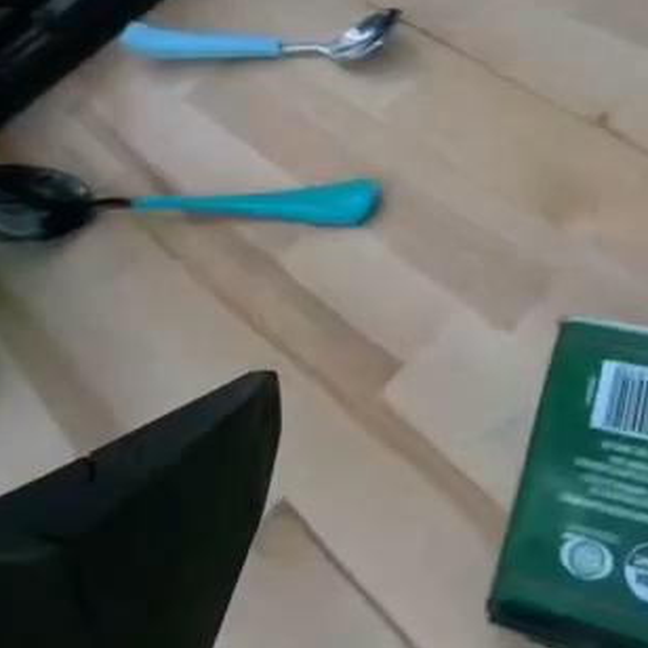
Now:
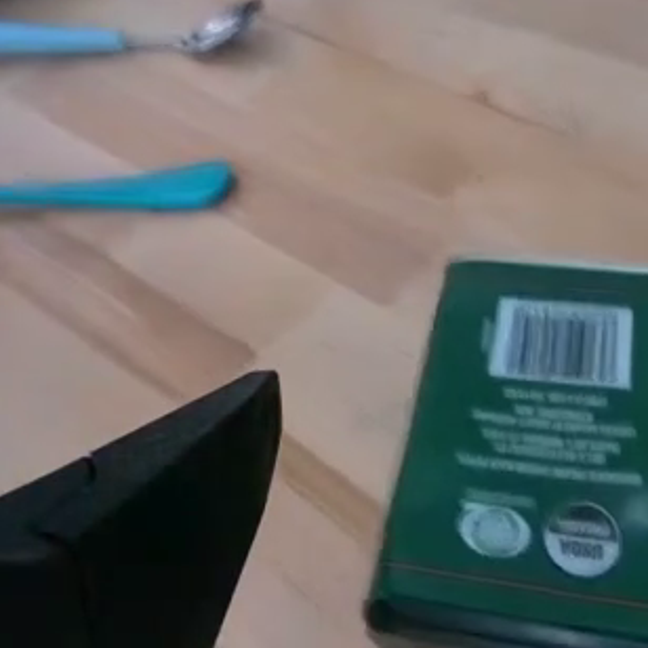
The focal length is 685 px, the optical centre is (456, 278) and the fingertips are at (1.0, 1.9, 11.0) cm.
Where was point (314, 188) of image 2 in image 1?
[447, 210]
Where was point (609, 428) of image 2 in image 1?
out of view
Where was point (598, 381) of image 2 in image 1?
out of view
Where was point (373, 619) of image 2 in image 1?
[491, 612]
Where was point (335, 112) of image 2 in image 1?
[465, 130]
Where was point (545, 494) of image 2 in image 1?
[627, 533]
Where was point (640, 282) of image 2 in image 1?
out of view
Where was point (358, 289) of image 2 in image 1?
[484, 313]
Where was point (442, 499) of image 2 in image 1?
[547, 528]
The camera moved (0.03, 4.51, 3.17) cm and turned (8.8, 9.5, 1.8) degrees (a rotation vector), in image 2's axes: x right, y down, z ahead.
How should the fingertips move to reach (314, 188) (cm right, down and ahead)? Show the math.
Match in image 1: (447, 210)
Lens distortion: small
Without the rotation = (447, 210) rotated by (-8.8, -9.5, -1.8) degrees = (332, 318)
Parallax in y = 318 - 188 = 130 px
Pixels from centre = 318 - 278 = 40 px
Depth = (focal length × move down - pixels from centre × move ahead) / parallax = (685 × 4.51 - 40 × 3.17) / 130 = (3089.35 - 126.8) / 130 = 2962.55 / 130 = 22.8 cm
Right of the camera = (x - centre x) × depth / focal length = (314 - 456) × 22.8 / 685 = -4.7 cm
Down from the camera = (y - centre y) × depth / focal length = (188 - 278) × 22.8 / 685 = -3.0 cm
Offset = (right, down, depth) - fingertips = (-4.7, -3.0, 22.8) - (1.0, 1.9, 11.0) = (-5.7, -4.9, 11.8) cm
Between the fingers? no
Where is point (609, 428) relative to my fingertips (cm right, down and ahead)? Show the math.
Match in image 1: out of view, so can't triangulate
Depth by eye ≈ 13.0 cm
Right of the camera = (x - centre x) × depth / focal length = (609 - 456) × 13.0 / 685 = 2.9 cm
Down from the camera = (y - centre y) × depth / focal length = (428 - 278) × 13.0 / 685 = 2.8 cm
Offset = (right, down, depth) - fingertips = (2.9, 2.8, 13.0) - (1.0, 1.9, 11.0) = (1.9, 0.9, 2.0) cm
Between the fingers? no
